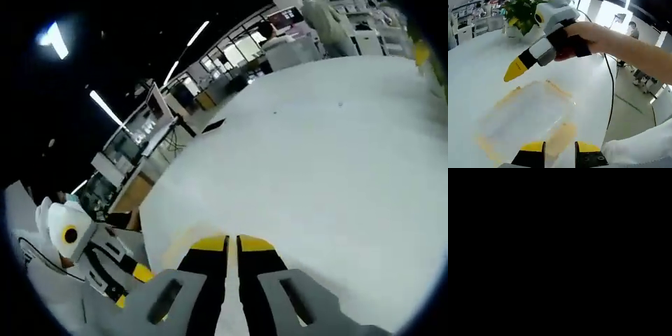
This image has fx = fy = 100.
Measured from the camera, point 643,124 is 47.6 inches away.
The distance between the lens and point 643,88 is 85.7 inches.
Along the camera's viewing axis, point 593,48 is 7.4 inches out.
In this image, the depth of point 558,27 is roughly 5.6 inches.
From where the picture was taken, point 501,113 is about 8.4 inches away.
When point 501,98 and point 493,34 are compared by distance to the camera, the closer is point 501,98.
